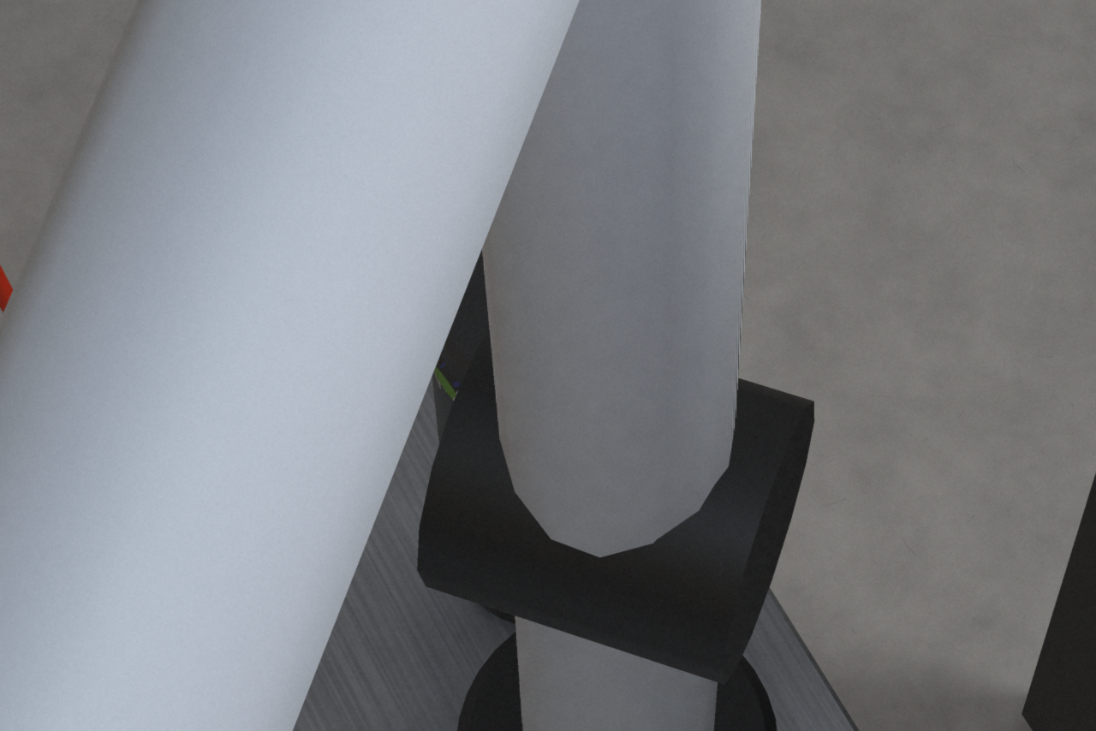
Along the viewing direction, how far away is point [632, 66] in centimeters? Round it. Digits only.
51
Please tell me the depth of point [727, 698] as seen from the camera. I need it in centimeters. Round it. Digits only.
86
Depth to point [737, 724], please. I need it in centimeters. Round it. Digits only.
85
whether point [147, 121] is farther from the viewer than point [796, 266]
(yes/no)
no
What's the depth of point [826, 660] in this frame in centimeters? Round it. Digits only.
177
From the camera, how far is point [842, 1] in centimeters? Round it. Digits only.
202
